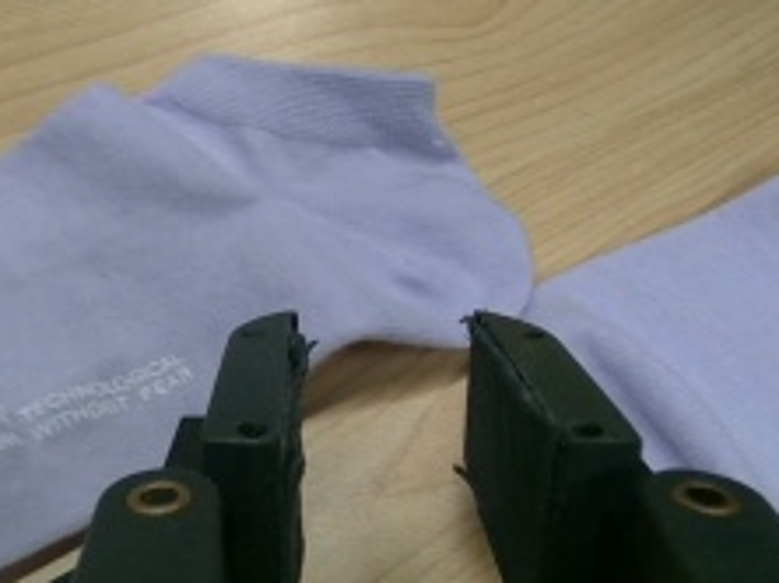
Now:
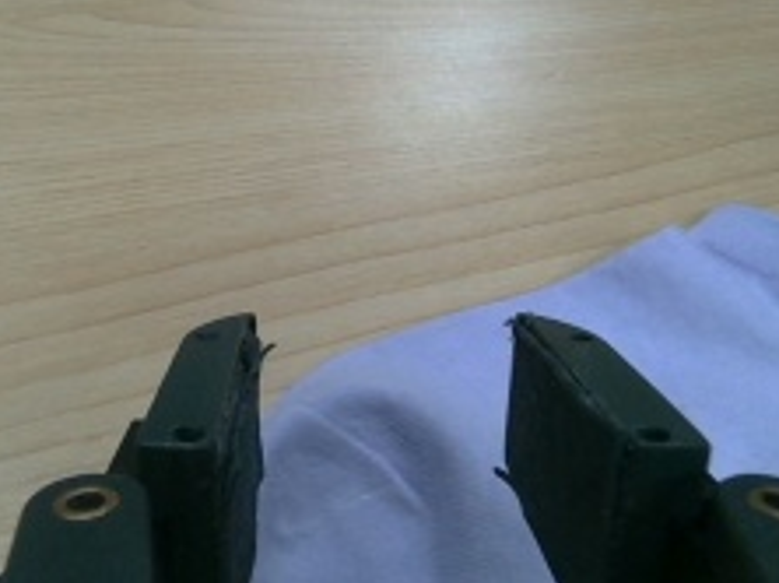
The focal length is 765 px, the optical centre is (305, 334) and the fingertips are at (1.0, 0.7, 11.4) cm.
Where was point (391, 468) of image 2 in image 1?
out of view
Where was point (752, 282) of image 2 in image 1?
[202, 131]
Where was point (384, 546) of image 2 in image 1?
out of view
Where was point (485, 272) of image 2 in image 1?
out of view
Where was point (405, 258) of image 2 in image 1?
out of view
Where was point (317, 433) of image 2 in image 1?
out of view
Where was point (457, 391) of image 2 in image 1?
out of view
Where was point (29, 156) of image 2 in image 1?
out of view
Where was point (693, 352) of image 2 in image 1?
[121, 215]
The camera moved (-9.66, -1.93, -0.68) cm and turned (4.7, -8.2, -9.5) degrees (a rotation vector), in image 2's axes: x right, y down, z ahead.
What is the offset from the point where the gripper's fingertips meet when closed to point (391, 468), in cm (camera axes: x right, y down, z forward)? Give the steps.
Match in image 1: out of view, so can't triangulate
Depth ≈ 14.1 cm
Right of the camera = (x - centre x) * depth / focal length = (391 - 305) * 14.1 / 765 = 1.6 cm
Down from the camera = (y - centre y) * depth / focal length = (468 - 334) * 14.1 / 765 = 2.5 cm
Offset = (right, down, depth) - fingertips = (1.6, 2.5, 14.1) - (1.0, 0.7, 11.4) = (0.6, 1.8, 2.7) cm
Between the fingers? no
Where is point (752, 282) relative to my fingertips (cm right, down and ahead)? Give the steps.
Match in image 1: (202, 131)
Lens distortion: small
Without the rotation = (202, 131) rotated by (-4.7, 8.2, 9.5) degrees = (341, 193)
Shift in x = 341 - 752 = -411 px
Pixels from centre = 341 - 305 = 36 px
Depth = (focal length * move right - pixels from centre * move ahead) / shift = (765 * (-9.66) - 36 * (-0.68)) / (-411) = (-7389.9 - (-24.48)) / (-411) = -7365.42 / (-411) = 17.9 cm
Right of the camera = (x - centre x) * depth / focal length = (752 - 305) * 17.9 / 765 = 10.5 cm
Down from the camera = (y - centre y) * depth / focal length = (282 - 334) * 17.9 / 765 = -1.2 cm
Offset = (right, down, depth) - fingertips = (10.5, -1.2, 17.9) - (1.0, 0.7, 11.4) = (9.5, -1.9, 6.5) cm
Between the fingers? no
